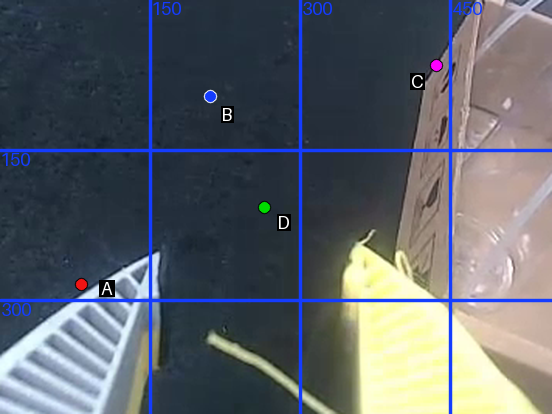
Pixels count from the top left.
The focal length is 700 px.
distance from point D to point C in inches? 3.9 inches
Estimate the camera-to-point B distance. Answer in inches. 10.5 inches
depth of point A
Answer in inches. 8.3 inches
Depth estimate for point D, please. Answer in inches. 9.7 inches
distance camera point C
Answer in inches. 11.3 inches
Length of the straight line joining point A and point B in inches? 3.6 inches
